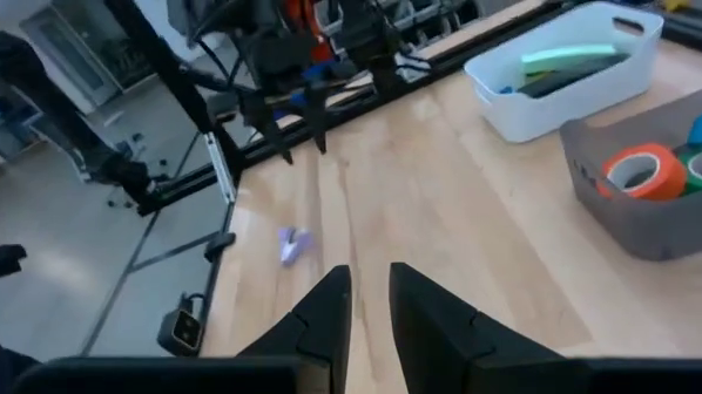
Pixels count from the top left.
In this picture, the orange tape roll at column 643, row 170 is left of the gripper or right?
right
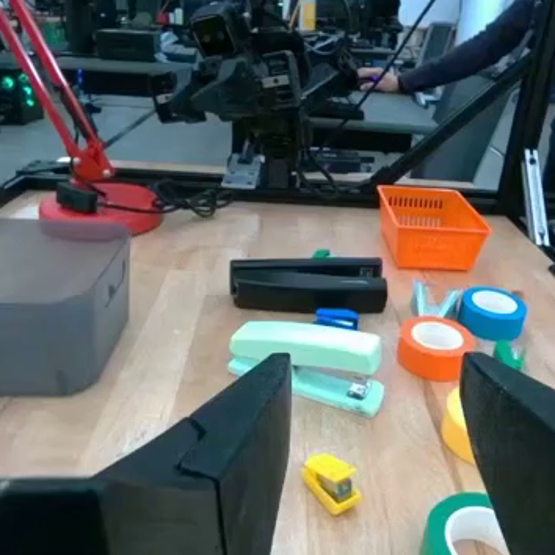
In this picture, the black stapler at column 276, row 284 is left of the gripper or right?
left
